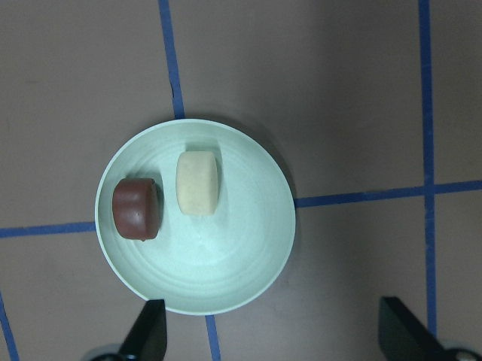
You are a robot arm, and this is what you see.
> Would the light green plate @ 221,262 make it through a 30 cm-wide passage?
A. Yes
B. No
A
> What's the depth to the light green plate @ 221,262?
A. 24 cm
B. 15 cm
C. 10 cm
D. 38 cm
D
